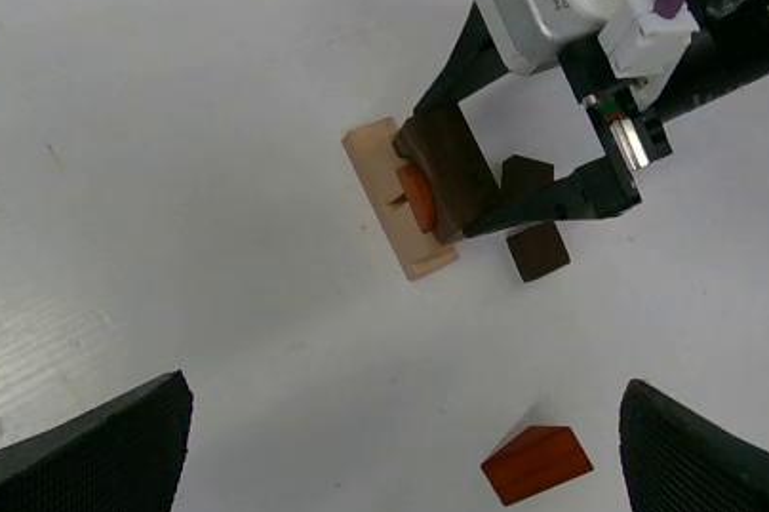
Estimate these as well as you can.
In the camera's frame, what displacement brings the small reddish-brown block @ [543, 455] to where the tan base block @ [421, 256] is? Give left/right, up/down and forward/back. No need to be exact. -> 7 centimeters to the left, 11 centimeters up and 0 centimeters forward
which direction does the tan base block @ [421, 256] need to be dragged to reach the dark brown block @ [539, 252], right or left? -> right
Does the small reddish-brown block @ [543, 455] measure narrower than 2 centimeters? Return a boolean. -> false
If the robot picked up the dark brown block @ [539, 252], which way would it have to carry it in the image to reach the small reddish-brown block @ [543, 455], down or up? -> down
